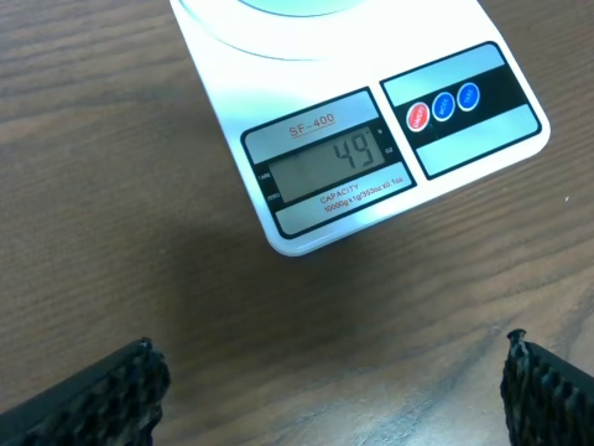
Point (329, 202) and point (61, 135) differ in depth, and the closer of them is point (329, 202).
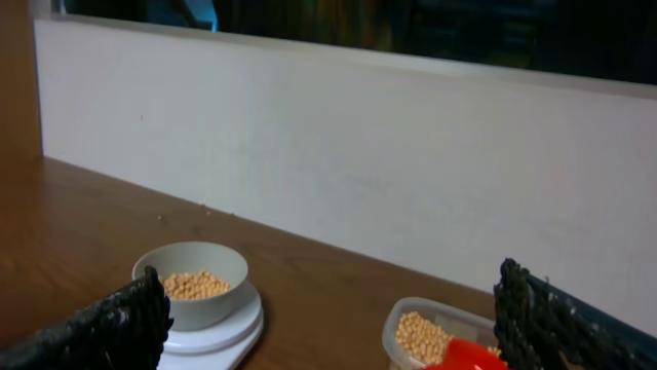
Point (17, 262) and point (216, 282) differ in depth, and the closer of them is point (216, 282).
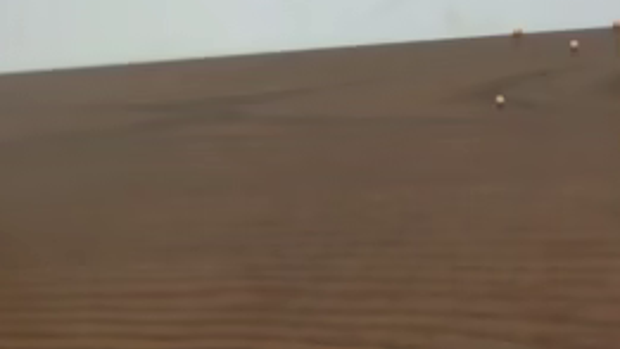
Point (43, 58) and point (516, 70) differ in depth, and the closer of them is point (516, 70).
